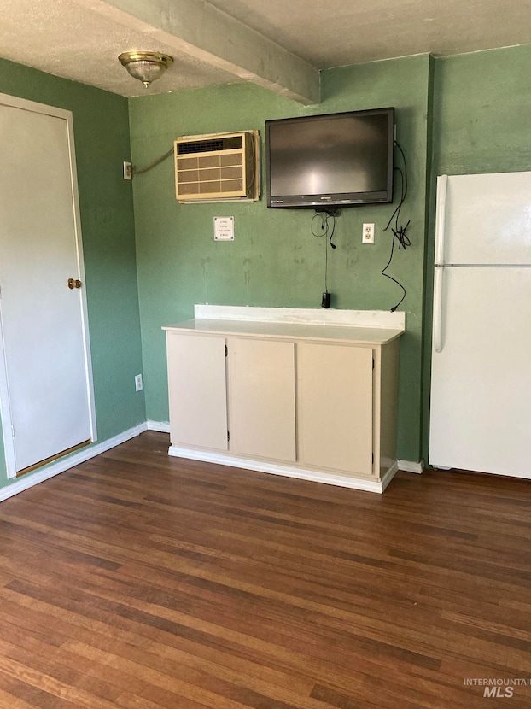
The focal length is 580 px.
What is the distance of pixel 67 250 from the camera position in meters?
3.72

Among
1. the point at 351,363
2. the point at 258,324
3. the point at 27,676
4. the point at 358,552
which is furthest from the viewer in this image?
the point at 258,324

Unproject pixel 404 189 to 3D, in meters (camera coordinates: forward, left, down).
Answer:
(3.39, -0.82, -0.97)

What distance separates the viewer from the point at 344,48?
3082 mm

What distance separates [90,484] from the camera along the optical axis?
11.7 ft

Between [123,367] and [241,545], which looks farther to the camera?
[123,367]

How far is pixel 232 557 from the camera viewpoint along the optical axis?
8.88 feet

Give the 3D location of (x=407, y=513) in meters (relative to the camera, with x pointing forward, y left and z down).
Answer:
(3.08, -0.76, 0.85)

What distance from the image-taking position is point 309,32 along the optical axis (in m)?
2.83

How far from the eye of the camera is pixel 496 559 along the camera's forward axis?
2627 millimetres

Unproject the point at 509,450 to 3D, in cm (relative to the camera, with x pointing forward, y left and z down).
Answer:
(339, -143, 56)

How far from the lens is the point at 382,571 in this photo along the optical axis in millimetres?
2561

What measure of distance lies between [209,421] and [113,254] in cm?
140

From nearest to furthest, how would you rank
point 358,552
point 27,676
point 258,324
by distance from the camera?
point 27,676 < point 358,552 < point 258,324

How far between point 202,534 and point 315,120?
2381 mm

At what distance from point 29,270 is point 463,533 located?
9.29 feet

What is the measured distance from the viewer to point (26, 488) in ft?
11.6

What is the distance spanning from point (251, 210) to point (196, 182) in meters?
0.41

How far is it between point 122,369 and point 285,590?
7.71 ft

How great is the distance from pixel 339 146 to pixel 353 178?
200 millimetres

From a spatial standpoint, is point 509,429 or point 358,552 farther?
point 509,429

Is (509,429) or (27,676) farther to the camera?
(509,429)

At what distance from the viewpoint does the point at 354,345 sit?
324cm
